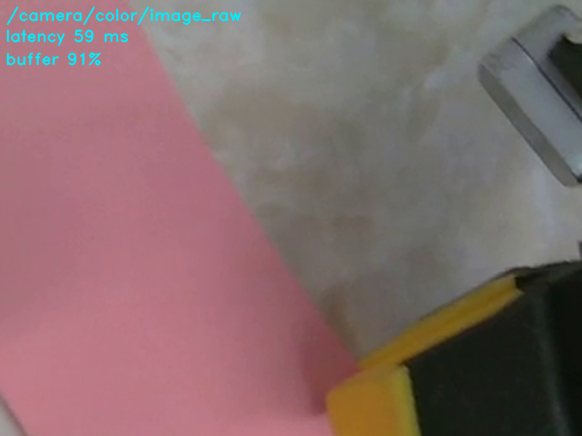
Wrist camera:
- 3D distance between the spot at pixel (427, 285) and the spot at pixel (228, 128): 4 inches.
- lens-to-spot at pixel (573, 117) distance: 7 inches.
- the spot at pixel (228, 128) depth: 9 inches.
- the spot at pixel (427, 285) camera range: 11 inches.
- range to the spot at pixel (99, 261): 8 inches.
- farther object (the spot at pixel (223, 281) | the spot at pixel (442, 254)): The spot at pixel (442, 254).
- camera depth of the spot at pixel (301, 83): 10 inches.
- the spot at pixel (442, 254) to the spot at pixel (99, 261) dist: 6 inches.
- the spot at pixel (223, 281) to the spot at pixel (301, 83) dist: 3 inches.
